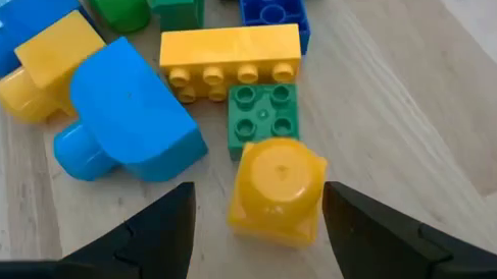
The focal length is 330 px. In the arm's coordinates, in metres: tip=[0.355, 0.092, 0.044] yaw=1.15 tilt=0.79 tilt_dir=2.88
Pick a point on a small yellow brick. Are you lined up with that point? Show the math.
Small yellow brick: pixel (279, 186)
Spot straight below the gripper: (259, 194)
Gap right in the image ≈ 0.007 m
Gap up in the image ≈ 0.000 m
Image right, in the arm's axes = (cos(yaw), sin(yaw)) = (cos(1.15), sin(1.15)) = (0.408, 0.913)
Image up, in the arm's axes = (-sin(yaw), cos(yaw)) = (-0.913, 0.408)
Move = gap right × image right + gap up × image up = 0.007 × (0.408, 0.913) + 0.000 × (-0.913, 0.408) = (0.003, 0.006) m
New position = tip + move = (0.355, 0.092) + (0.003, 0.006) = (0.358, 0.098) m
Distance to move = √(0.003² + 0.006²) = 0.007 m
Lined up (within 0.02 m)? 0.007 < 0.02, so yes
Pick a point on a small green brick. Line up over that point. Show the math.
Small green brick: pixel (262, 112)
Spot straight below the gripper: (259, 194)
Gap right in the image ≈ 0.002 m
Gap up in the image ≈ 0.042 m
Image right, in the arm's axes = (cos(yaw), sin(yaw)) = (cos(1.15), sin(1.15)) = (0.408, 0.913)
Image up, in the arm's axes = (-sin(yaw), cos(yaw)) = (-0.913, 0.408)
Move = gap right × image right + gap up × image up = 0.002 × (0.408, 0.913) + 0.042 × (-0.913, 0.408) = (-0.038, 0.019) m
New position = tip + move = (0.355, 0.092) + (-0.038, 0.019) = (0.317, 0.111) m
Distance to move = √((-0.038)² + 0.019²) = 0.042 m
Lined up before moving (within 0.02 m)? 0.042 ≥ 0.02, so no
